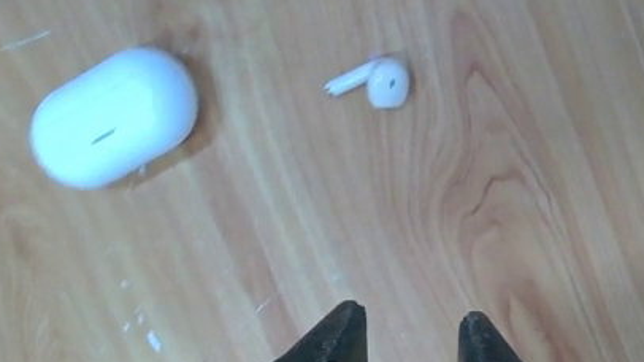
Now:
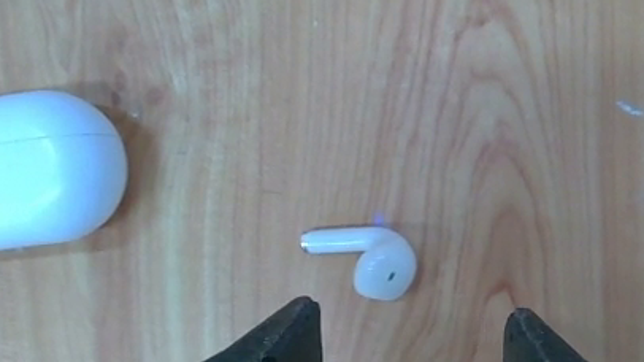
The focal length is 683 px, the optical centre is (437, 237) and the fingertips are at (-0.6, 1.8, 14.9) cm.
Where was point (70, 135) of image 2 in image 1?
[151, 71]
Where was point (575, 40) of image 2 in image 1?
out of view
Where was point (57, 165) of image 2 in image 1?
[151, 95]
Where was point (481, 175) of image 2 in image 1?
out of view
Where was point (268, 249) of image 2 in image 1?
[306, 106]
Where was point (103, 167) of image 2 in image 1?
[179, 86]
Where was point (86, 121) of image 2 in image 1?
[158, 60]
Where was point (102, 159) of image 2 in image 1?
[176, 80]
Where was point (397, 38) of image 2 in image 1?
out of view
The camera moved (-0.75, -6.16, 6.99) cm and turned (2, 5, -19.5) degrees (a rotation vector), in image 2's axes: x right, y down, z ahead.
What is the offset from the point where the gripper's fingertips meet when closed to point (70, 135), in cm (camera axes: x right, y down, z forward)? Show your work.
Match in image 1: (151, 71)
Lens distortion: small
Corrected for the turn = (151, 71) rotated by (-2, -5, 19.5) degrees = (154, -8)
Parallax in y = -8 - 135 = -143 px
Pixels from centre = -8 - 237 = -245 px
Depth = (focal length * move down - pixels from centre * move ahead) / parallax = (683 * (-6.16) - (-245) * 6.99) / (-143) = (-4207.28 - (-1712.55)) / (-143) = -2494.73 / (-143) = 17.4 cm
Right of the camera = (x - centre x) * depth / focal length = (70 - 437) * 17.4 / 683 = -9.3 cm
Down from the camera = (y - centre y) * depth / focal length = (135 - 237) * 17.4 / 683 = -2.6 cm
From the fingertips = (right, down, depth) - fingertips = (-9.3, -2.6, 17.4) - (-0.6, 1.8, 14.9) = (-8.7, -4.4, 2.5) cm
Between the fingers? no
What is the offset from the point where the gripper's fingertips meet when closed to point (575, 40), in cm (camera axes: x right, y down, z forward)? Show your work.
Match in image 1: out of view, so can't triangulate
Depth ≈ 17.8 cm
Right of the camera = (x - centre x) * depth / focal length = (575 - 437) * 17.8 / 683 = 3.6 cm
Down from the camera = (y - centre y) * depth / focal length = (40 - 237) * 17.8 / 683 = -5.1 cm
From the fingertips = (right, down, depth) - fingertips = (3.6, -5.1, 17.8) - (-0.6, 1.8, 14.9) = (4.2, -6.9, 2.9) cm
Between the fingers? no
